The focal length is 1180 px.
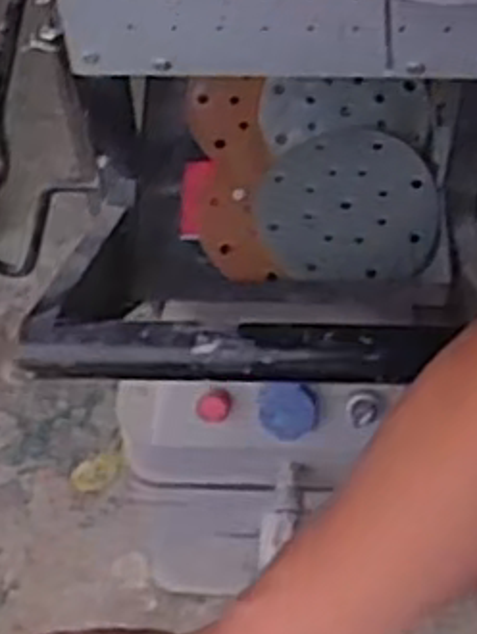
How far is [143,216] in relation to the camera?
98.3 centimetres

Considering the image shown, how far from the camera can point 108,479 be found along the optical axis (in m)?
1.65

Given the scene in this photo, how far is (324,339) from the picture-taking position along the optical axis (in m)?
0.75

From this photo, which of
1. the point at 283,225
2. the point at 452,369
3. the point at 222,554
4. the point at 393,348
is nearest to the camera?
the point at 452,369

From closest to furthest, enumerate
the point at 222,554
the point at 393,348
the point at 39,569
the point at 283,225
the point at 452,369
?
1. the point at 452,369
2. the point at 393,348
3. the point at 283,225
4. the point at 222,554
5. the point at 39,569

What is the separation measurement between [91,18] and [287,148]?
256 millimetres

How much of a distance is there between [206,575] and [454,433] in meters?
0.93

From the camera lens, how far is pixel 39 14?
982 millimetres

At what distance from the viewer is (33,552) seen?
5.192 feet

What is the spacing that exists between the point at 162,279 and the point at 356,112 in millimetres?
221

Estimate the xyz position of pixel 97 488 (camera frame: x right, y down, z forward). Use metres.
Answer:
(-0.194, 0.233, 1.647)

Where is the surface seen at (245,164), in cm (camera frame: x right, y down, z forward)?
(0.6, -13.0, 99.0)

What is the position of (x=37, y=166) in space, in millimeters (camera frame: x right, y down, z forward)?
(-330, -247, 1908)

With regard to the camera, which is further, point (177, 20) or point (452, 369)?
point (177, 20)

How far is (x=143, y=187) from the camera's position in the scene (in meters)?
0.98

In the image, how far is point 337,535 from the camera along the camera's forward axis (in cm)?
52.8

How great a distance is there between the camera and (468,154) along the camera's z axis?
0.93 meters

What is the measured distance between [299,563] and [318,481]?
0.59 m

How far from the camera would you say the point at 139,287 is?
0.98m

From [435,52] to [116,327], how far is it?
29.3 centimetres

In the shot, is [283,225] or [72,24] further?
[283,225]

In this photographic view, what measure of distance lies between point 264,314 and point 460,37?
270 mm

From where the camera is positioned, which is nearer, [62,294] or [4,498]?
[62,294]
